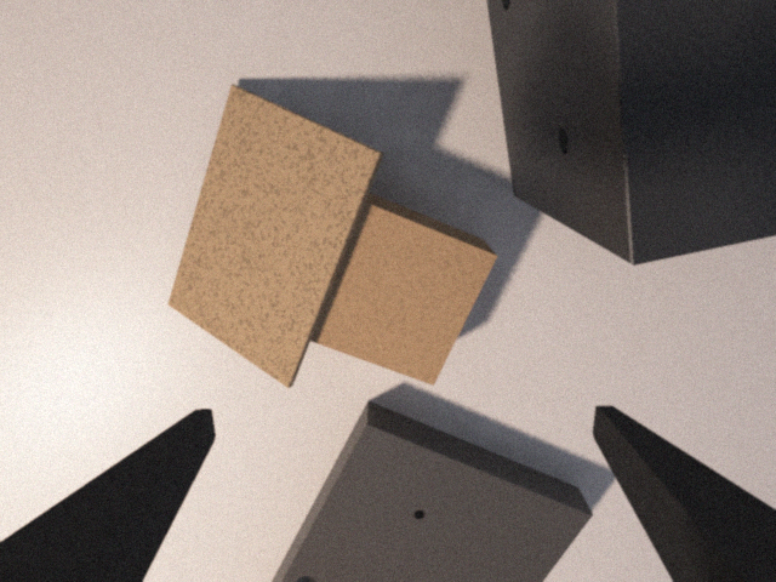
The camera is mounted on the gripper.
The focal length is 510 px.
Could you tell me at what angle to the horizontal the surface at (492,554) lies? Around 0°
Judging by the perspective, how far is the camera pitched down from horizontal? Around 71°
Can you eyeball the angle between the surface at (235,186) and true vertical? Around 62°
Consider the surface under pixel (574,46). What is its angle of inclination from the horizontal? Around 90°
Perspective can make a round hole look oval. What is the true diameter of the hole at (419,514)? Around 0.6 centimeters
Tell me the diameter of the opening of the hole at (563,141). Around 0.8 centimeters
